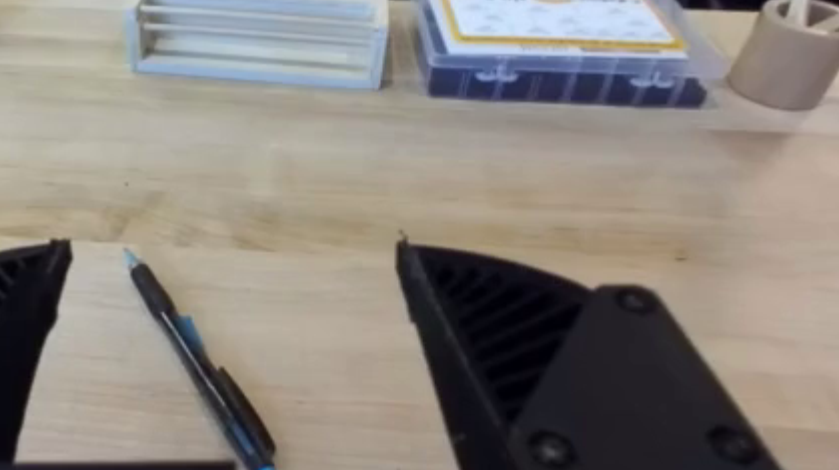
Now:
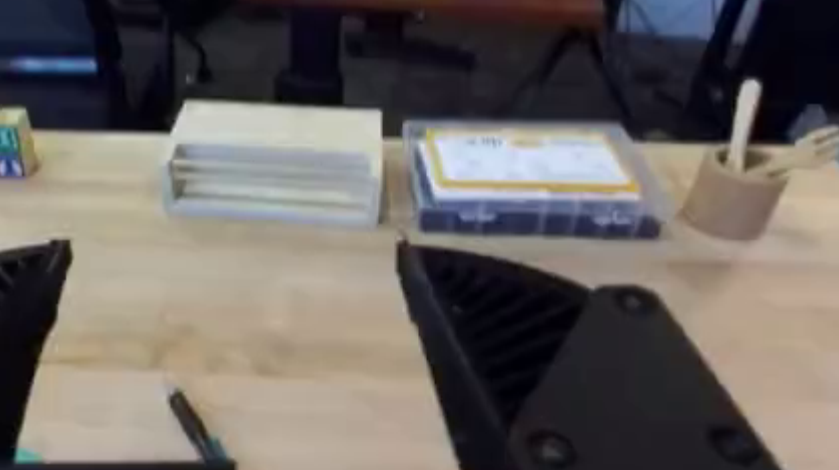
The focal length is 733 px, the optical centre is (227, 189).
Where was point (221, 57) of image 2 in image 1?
out of view
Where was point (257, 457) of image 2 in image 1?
[236, 339]
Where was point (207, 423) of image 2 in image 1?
[176, 298]
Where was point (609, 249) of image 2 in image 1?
[645, 116]
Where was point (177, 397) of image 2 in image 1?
[140, 269]
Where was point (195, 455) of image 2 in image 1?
[160, 336]
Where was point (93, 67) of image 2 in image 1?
out of view
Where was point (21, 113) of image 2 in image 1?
out of view
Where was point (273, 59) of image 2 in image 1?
out of view
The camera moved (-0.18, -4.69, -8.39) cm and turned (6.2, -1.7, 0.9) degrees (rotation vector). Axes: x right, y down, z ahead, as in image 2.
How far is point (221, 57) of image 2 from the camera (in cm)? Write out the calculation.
In image 1: out of view, so can't triangulate
Estimated depth ≈ 290.4 cm
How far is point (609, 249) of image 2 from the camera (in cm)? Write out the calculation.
In image 1: (645, 116)
Lens distortion: small
With the camera's turn undone = (645, 116) rotated by (-6.2, 1.7, -0.9) degrees = (671, 188)
Disparity in x = 671 − 609 = 62 px
Pixels from centre = 671 − 227 = 444 px
Depth = (focal length × move right − pixels from centre × move ahead) ÷ disparity = (733 × (-0.18) − 444 × (-8.39)) ÷ 62 = (-131.94 − (-3725.16)) ÷ 62 = 3593.22 ÷ 62 = 58.0 cm
